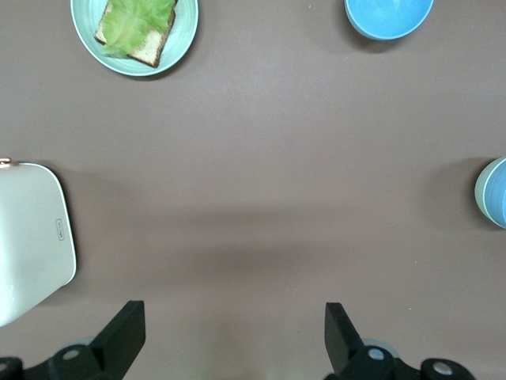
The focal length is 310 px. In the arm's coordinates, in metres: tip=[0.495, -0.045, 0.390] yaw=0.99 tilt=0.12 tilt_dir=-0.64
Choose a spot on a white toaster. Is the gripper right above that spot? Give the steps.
White toaster: at (28, 237)
Where the gripper would land: (251, 182)
Offset right in the image ≈ -0.330 m
Offset up in the image ≈ -0.057 m
Image right, in the arm's axes = (cos(yaw), sin(yaw)) = (cos(0.99), sin(0.99)) = (0.549, 0.836)
Image up, in the arm's axes = (-sin(yaw), cos(yaw)) = (-0.836, 0.549)
Move = offset right × image right + offset up × image up = -0.330 × (0.549, 0.836) + (-0.057) × (-0.836, 0.549) = (-0.134, -0.307) m
Target = tip + move = (0.495, -0.045) + (-0.134, -0.307) = (0.361, -0.352) m
Length of the move = √((-0.134)² + (-0.307)²) = 0.335 m
Lined up (within 0.02 m)? 0.335 ≥ 0.02, so no
